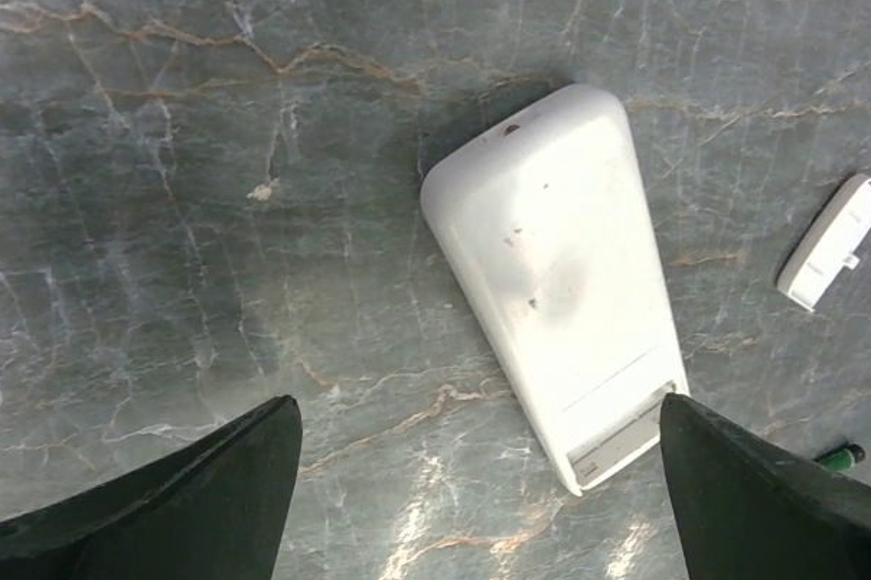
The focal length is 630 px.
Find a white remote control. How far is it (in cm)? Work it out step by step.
Pixel: (563, 303)
Opposite edges: (485, 335), (656, 248)
Size in the image = sqrt((656 - 485)^2 + (335 - 248)^2) = 192 px
Actual size: about 5.3 cm
Depth = focal length * actual size / size in the image = 630 * 5.3 / 192 = 17.4 cm
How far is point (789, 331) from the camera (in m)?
0.255
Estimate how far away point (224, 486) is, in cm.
10.6
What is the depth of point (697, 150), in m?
0.185
